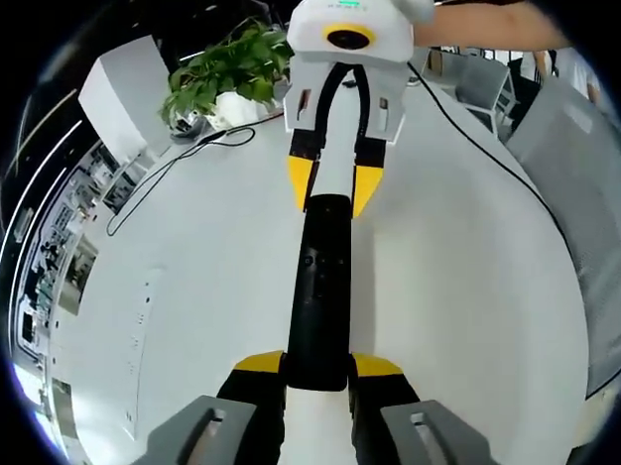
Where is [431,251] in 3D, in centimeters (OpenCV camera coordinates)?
(11.4, 1.6, 17.6)

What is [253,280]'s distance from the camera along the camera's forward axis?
211 mm

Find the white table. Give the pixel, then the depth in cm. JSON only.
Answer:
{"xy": [189, 301], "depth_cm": 21.7}

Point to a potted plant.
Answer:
(229, 68)

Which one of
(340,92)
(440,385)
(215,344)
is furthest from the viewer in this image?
(340,92)

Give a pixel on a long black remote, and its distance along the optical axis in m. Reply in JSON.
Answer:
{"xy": [318, 291], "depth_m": 0.125}

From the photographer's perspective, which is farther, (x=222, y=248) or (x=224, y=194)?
(x=224, y=194)

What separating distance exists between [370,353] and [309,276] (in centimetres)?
8.2

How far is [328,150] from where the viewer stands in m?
0.321

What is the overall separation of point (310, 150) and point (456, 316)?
0.590 feet

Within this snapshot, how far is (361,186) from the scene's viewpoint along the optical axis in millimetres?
158

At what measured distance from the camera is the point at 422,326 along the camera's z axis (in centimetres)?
13.9

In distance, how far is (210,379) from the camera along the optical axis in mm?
154

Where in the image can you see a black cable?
(170,168)

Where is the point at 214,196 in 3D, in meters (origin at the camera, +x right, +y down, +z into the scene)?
(-0.166, -0.064, 0.335)

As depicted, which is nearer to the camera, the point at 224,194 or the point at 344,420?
the point at 344,420

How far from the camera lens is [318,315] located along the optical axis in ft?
0.380

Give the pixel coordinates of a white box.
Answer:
(125, 93)

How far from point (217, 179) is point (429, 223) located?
36.1 centimetres

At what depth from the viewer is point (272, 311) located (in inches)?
7.26

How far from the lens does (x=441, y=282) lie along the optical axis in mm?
155

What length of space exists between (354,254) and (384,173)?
0.128m
